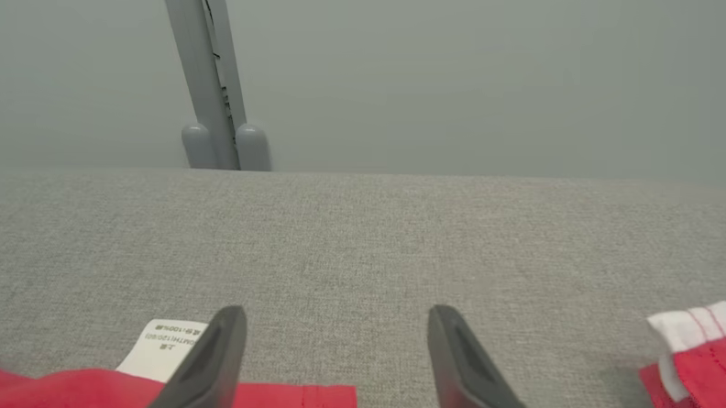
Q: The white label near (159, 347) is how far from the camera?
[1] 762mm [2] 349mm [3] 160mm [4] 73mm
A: 3
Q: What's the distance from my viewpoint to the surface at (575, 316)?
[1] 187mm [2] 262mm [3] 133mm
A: 1
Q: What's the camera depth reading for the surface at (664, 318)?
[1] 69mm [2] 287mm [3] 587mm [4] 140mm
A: 4
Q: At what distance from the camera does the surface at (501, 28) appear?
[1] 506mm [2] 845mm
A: 1
